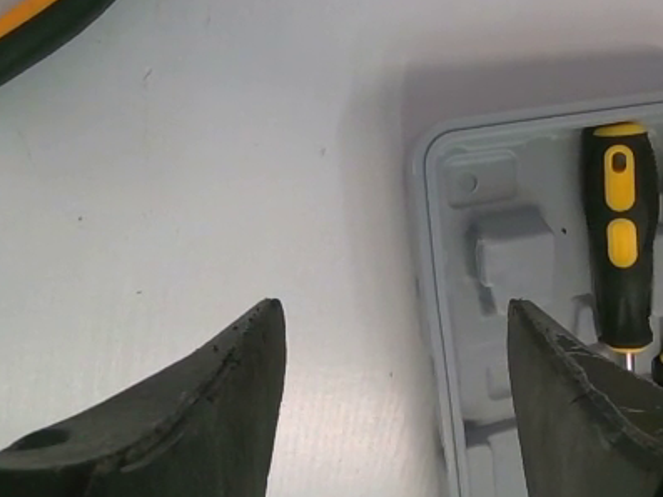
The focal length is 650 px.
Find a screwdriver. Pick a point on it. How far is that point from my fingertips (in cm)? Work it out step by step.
Where the fingertips would meet: at (394, 317), depth: about 14.9 cm
Screwdriver: at (620, 159), depth: about 22.4 cm
Ahead = object depth - fingertip depth = 22.4 - 14.9 = 7.5 cm
Right of the fingertips: about 7.7 cm
Down from the fingertips: about -4.5 cm
Distance = sqrt(ahead^2 + right^2 + down^2) = sqrt(7.5^2 + 7.7^2 + (-4.5)^2) = 11.7 cm
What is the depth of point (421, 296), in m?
0.229
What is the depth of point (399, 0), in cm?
21.8
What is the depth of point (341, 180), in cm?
22.3
